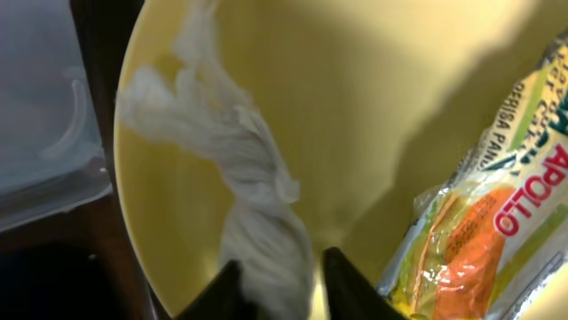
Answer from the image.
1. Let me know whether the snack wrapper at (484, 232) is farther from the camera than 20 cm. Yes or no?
No.
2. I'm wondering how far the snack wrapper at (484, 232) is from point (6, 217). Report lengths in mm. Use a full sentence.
From point (6, 217) to the snack wrapper at (484, 232) it is 175 mm.
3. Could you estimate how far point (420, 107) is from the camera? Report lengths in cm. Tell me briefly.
Looking through the camera, point (420, 107) is about 10.3 cm away.
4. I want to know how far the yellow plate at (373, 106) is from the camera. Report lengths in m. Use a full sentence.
The yellow plate at (373, 106) is at a depth of 0.104 m.
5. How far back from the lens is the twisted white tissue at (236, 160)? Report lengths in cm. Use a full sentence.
Seen from the camera, the twisted white tissue at (236, 160) lies at a depth of 9.3 cm.
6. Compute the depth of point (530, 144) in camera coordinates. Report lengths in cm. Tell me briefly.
Point (530, 144) appears at a camera distance of 9.2 cm.
